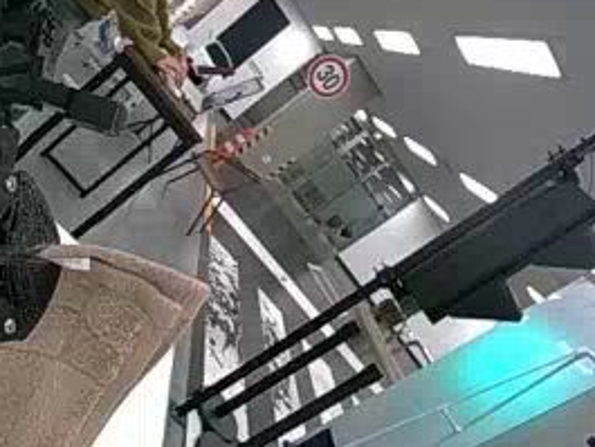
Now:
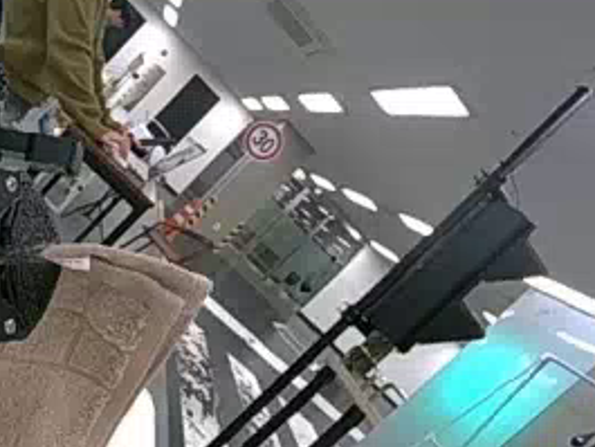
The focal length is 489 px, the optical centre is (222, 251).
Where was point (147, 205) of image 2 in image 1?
[195, 140]
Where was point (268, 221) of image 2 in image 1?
[320, 159]
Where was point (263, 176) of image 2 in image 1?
[323, 113]
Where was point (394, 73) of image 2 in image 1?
[483, 18]
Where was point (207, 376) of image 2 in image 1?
[235, 308]
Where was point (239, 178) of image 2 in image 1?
[297, 113]
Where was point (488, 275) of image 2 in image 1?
[539, 259]
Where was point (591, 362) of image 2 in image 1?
out of view
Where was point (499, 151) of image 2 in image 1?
[585, 123]
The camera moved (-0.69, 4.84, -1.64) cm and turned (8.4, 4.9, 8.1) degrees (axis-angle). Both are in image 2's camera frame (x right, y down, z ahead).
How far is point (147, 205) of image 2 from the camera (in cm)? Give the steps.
Match in image 1: (195, 140)
Lens distortion: small
Corrected for the turn = (195, 140) rotated by (-8.4, -4.9, -8.1) degrees = (144, 220)
Disparity in y = 220 − 205 = 15 px
Pixels from centre = 220 − 251 = -31 px
Depth = (focal length × move down − pixels from centre × move ahead) / disparity = (489 × 4.84 − (-31) × (-1.64)) / 15 = (2366.76 − 50.84) / 15 = 2315.92 / 15 = 154.4 cm
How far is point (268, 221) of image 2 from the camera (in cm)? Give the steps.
Match in image 1: (320, 159)
Lens distortion: small
Corrected for the turn = (320, 159) rotated by (-8.4, -4.9, -8.1) degrees = (267, 223)
Disparity in y = 223 − 221 = 2 px, too small to triangulate
Estimated depth ≈ 764.6 cm
